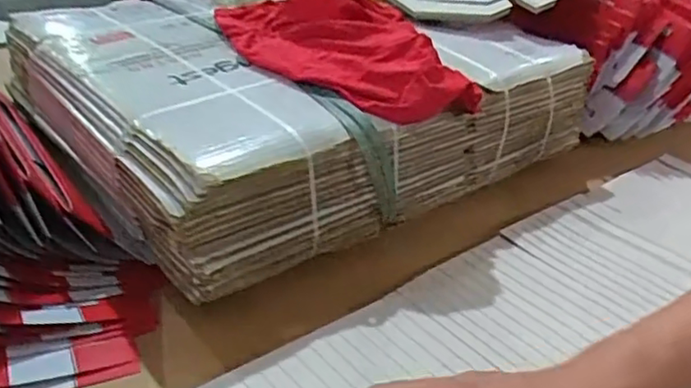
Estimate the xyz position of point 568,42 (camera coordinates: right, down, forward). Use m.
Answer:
(0.282, -0.191, 0.821)

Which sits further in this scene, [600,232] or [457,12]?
[457,12]

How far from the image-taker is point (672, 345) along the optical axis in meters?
0.334

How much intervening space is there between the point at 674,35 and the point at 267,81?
56.5 cm

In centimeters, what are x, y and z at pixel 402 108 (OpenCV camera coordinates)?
(5.1, -7.6, 58.4)

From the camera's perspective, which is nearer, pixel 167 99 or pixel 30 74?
pixel 167 99

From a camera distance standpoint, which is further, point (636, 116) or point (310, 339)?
point (636, 116)

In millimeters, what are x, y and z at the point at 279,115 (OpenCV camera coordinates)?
(-57, -68, 572)

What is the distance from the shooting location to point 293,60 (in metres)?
0.655

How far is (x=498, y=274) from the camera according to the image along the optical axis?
61.0 cm

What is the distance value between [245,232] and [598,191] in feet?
1.495

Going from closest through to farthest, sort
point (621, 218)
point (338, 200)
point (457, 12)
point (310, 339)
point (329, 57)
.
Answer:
point (310, 339)
point (338, 200)
point (329, 57)
point (621, 218)
point (457, 12)

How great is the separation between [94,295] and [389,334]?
0.805 feet

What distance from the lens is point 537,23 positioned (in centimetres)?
80.4

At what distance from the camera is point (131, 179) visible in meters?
0.541

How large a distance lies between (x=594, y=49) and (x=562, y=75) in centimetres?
12.6

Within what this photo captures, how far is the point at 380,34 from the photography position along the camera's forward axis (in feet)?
2.140

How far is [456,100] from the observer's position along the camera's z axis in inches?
24.07

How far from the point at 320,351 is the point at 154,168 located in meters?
0.193

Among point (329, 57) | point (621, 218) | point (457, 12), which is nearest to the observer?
point (329, 57)

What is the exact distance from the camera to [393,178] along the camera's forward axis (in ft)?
2.041

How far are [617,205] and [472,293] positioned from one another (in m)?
0.266

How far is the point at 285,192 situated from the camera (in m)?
0.540
